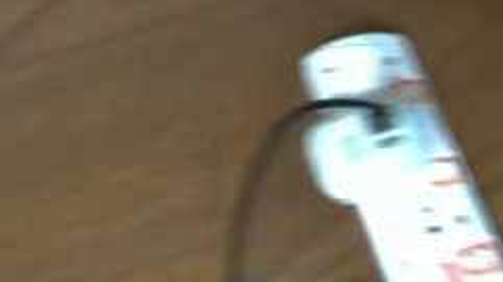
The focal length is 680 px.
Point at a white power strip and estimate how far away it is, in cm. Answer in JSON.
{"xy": [395, 170], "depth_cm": 37.9}
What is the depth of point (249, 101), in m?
0.474
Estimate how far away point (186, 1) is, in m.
0.516
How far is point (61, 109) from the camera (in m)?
0.507
